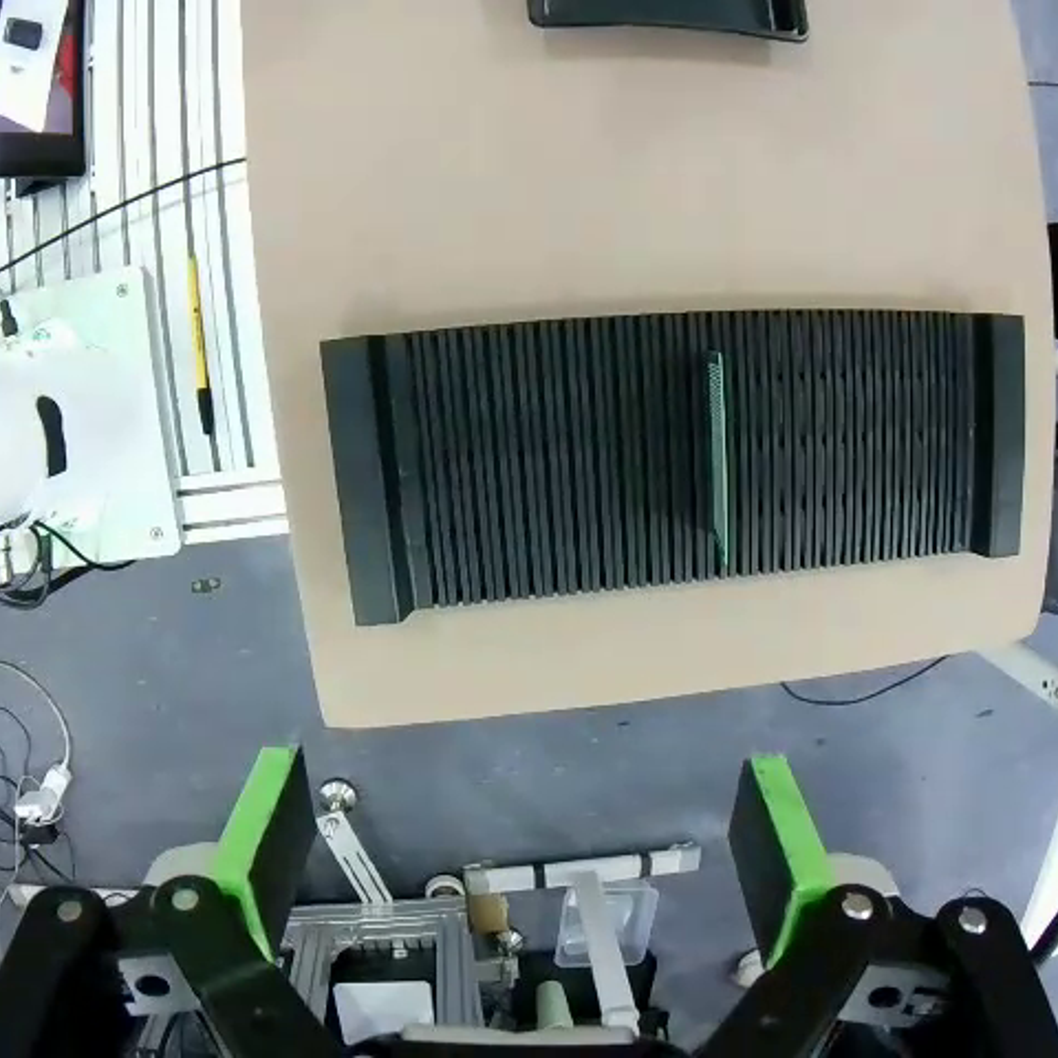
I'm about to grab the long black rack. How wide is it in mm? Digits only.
179
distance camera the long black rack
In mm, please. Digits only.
494
